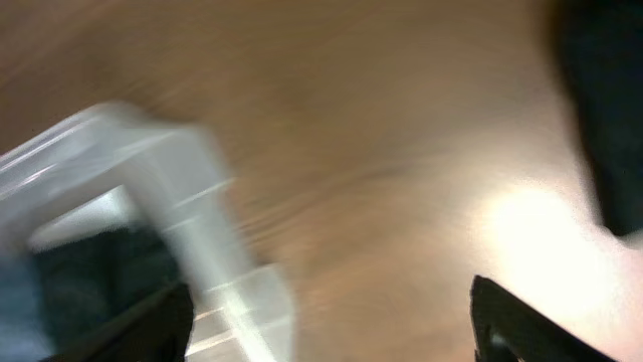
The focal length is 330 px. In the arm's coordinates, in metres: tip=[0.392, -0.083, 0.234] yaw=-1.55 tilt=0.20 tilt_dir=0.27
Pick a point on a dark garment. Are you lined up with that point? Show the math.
Dark garment: at (599, 33)
Where the gripper would land: (332, 159)
Gap right in the picture ≈ 0.230 m
Gap up in the picture ≈ 0.116 m
Picture right, in the arm's axes = (cos(yaw), sin(yaw)) = (cos(-1.55), sin(-1.55)) = (0.021, -1.000)
Picture up, in the arm's axes = (-sin(yaw), cos(yaw)) = (1.000, 0.021)
Move = gap right × picture right + gap up × picture up = 0.230 × (0.021, -1.000) + 0.116 × (1.000, 0.021) = (0.121, -0.228) m
Goal = tip + move = (0.392, -0.083) + (0.121, -0.228) = (0.513, -0.311) m
Distance to move = √(0.121² + (-0.228)²) = 0.258 m
Lined up (within 0.02 m)? 0.258 ≥ 0.02, so no
